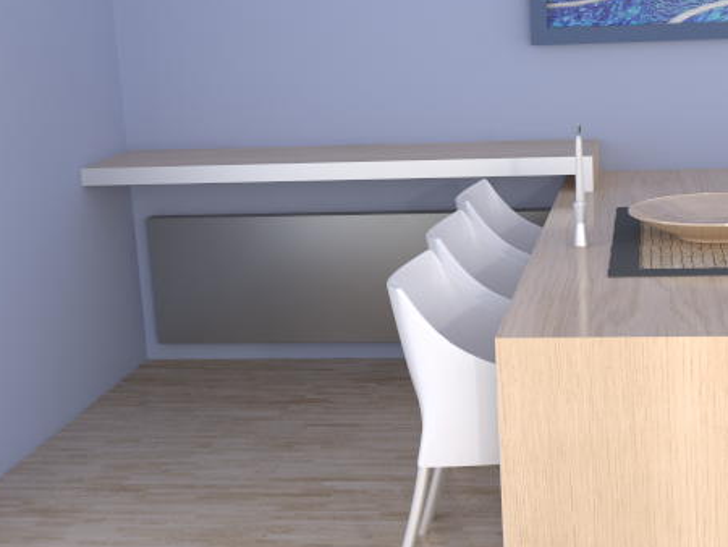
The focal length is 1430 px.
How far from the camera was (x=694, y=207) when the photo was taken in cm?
416

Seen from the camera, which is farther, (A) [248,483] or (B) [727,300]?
(A) [248,483]

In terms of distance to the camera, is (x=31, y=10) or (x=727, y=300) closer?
(x=727, y=300)

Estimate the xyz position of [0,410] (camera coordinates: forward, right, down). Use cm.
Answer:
(459, -113, 43)

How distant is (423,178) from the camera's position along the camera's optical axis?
5.44 m

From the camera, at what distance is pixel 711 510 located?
10.1 feet

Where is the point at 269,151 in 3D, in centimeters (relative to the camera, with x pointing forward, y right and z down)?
(541, -35, -46)

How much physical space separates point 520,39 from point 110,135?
1.58 m

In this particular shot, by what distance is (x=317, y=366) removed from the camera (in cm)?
557

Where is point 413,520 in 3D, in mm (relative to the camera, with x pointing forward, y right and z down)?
(3382, 117, 582)

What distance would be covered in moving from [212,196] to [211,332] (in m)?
0.53

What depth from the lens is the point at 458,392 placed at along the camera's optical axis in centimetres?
330

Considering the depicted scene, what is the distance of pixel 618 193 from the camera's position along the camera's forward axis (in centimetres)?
479

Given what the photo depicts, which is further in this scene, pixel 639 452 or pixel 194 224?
pixel 194 224

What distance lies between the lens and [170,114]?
5586 millimetres

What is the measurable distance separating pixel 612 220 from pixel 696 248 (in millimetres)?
497

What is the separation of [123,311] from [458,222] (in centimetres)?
185

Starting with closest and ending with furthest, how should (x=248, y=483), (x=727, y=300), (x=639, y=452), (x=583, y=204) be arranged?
(x=639, y=452), (x=727, y=300), (x=583, y=204), (x=248, y=483)

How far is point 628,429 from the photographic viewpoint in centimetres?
307

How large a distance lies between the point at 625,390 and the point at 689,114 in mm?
2369

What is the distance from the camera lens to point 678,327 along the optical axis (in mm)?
3077

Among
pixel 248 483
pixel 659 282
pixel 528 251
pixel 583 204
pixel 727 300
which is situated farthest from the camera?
pixel 528 251

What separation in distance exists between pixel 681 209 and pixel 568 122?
1.20 meters
